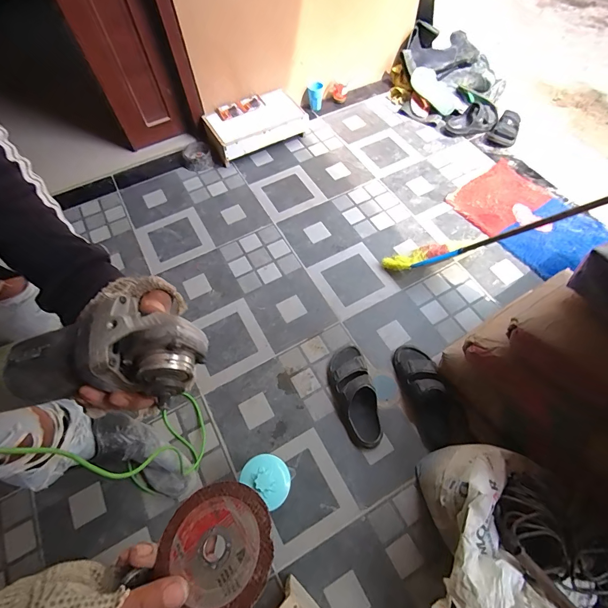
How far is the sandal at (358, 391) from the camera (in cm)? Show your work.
Endpoints: (338, 349), (371, 449)
Physical size ~ 31.0 cm
Size in the image = sqrt((371 - 338)**2 + (449 - 349)**2) = 105 px
Focal length ~ 350 px
Distance = focal length * physical size / size in the image = 350 * 31.0 / 105 = 103.3 cm
